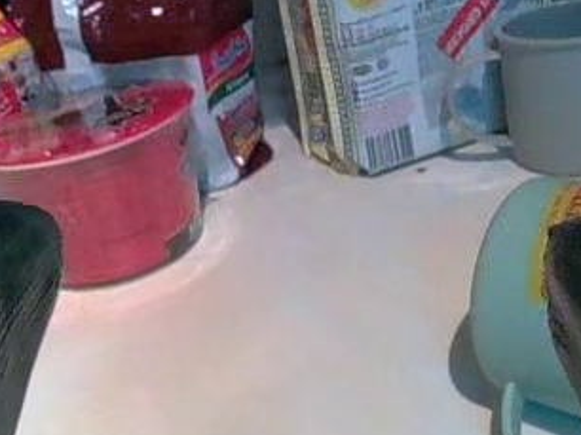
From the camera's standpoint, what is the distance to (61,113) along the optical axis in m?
0.46

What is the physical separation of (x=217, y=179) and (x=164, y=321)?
15.2cm

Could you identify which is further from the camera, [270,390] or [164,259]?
[164,259]

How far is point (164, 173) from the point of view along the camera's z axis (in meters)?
0.42

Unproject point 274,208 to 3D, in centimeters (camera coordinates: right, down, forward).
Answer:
(-1.1, -0.6, 48.7)

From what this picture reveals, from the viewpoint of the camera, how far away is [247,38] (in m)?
0.52

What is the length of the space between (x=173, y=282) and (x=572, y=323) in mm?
347

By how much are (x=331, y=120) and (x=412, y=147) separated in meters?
0.06

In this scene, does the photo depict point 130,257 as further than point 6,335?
Yes

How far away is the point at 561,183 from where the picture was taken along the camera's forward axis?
27.6cm

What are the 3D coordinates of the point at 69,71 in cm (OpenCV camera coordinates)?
(-14.9, -9.8, 50.5)

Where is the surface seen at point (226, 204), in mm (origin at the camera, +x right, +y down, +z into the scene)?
(-43, -9, 506)

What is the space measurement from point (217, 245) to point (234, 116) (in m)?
0.10

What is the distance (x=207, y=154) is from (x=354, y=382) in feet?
0.77

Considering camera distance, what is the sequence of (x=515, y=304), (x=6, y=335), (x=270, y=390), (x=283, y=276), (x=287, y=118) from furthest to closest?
(x=287, y=118) → (x=283, y=276) → (x=270, y=390) → (x=515, y=304) → (x=6, y=335)

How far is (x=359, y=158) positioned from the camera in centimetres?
48.9

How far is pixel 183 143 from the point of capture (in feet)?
1.44

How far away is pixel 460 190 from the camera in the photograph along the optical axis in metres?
0.46

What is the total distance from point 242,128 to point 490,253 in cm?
28.5

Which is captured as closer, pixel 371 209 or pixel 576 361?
pixel 576 361

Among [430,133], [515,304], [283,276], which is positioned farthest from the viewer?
[430,133]

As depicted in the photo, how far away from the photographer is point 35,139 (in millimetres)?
428

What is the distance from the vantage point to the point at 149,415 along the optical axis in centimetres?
32.7
